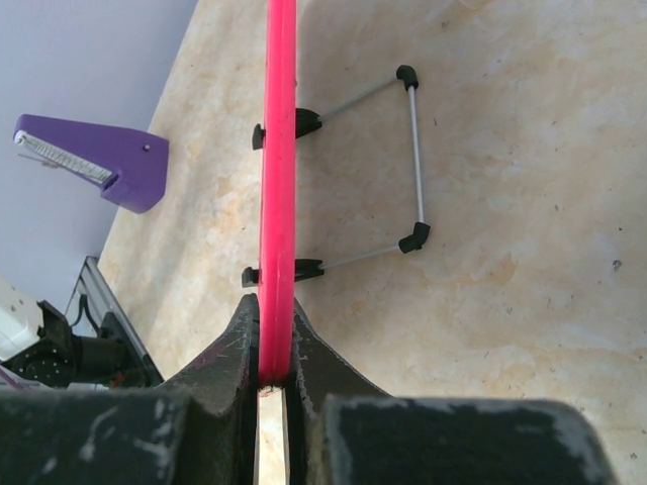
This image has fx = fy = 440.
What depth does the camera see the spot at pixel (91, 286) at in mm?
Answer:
Approximately 756 mm.
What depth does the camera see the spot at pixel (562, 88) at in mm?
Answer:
Approximately 276 mm.
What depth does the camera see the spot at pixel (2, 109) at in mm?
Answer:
Approximately 657 mm.
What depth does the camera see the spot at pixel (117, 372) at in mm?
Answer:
Approximately 570 mm.
